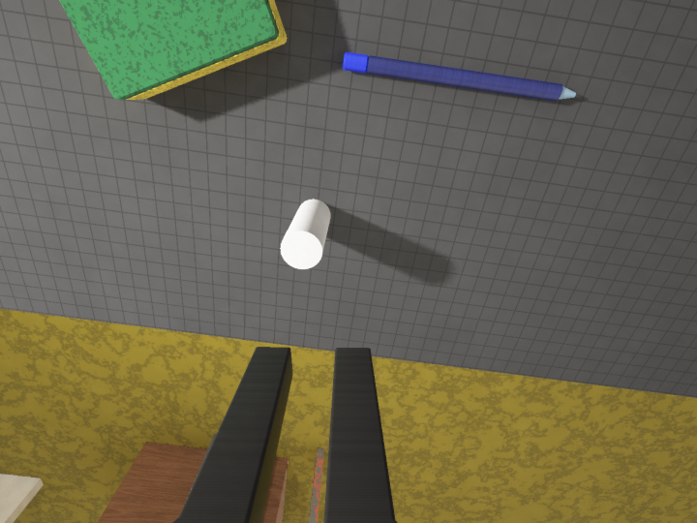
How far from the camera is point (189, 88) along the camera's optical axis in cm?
22.8

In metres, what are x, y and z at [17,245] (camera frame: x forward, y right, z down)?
(0.283, -0.268, -0.013)

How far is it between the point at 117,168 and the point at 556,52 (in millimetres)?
302

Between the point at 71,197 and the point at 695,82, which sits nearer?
the point at 695,82

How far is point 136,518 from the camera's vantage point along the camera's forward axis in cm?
139.7

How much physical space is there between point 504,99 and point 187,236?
248mm

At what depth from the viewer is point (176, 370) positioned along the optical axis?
4.833ft

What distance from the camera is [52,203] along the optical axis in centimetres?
26.6

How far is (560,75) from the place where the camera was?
0.218 metres

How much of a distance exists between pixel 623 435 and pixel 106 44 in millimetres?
2134

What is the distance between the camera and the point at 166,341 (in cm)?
140.5

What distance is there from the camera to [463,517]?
1.885 metres

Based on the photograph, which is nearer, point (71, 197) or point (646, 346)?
point (71, 197)

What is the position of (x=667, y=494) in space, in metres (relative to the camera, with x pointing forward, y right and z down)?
(1.742, 1.590, 1.161)

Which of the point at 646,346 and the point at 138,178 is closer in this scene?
the point at 138,178

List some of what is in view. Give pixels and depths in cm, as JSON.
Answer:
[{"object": "pen", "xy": [456, 76], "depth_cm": 21.2}, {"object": "cylinder", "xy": [306, 235], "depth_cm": 20.2}, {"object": "sponge", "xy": [170, 39], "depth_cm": 19.0}]

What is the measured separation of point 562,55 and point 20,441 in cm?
250.5

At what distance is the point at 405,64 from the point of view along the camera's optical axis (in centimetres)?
21.0
